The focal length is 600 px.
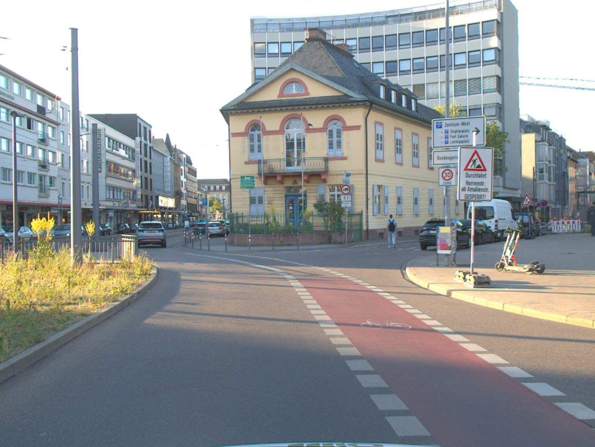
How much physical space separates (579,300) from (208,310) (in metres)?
7.35

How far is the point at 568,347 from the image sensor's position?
26.5ft

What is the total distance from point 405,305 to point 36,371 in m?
7.59

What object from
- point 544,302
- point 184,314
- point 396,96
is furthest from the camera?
point 396,96

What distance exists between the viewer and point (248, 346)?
7852mm

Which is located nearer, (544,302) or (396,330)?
(396,330)

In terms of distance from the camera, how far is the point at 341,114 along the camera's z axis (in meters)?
40.4

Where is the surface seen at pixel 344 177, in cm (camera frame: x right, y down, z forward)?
(316, -293, 4034)

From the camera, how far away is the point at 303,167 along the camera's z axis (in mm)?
37920

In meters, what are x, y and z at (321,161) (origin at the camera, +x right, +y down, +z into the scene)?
(1.65, -3.99, 40.72)

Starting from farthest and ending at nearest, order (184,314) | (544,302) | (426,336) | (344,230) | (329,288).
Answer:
(344,230), (329,288), (544,302), (184,314), (426,336)

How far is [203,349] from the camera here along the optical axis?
24.9ft

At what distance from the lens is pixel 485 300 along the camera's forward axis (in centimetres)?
1223

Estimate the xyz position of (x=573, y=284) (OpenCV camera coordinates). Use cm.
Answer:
(680, 144, 1473)

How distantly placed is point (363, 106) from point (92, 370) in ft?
114

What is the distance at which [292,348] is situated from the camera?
776 cm

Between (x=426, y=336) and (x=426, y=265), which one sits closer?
(x=426, y=336)

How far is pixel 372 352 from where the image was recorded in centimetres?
756

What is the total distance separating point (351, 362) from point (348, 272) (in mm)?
12565

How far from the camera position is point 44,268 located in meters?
15.9

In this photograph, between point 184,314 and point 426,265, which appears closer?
point 184,314

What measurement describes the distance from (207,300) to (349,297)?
320 cm

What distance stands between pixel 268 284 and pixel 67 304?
19.8 feet
